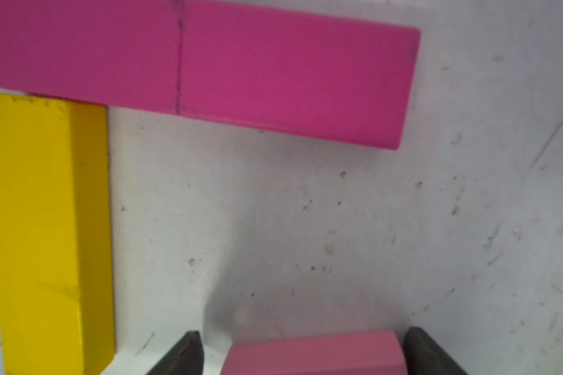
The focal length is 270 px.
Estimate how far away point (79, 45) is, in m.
0.07
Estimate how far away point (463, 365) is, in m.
0.10
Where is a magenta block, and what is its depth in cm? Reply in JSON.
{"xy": [280, 71], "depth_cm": 7.1}
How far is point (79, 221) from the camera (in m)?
0.09
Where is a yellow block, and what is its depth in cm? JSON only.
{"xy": [42, 139], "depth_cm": 7.9}
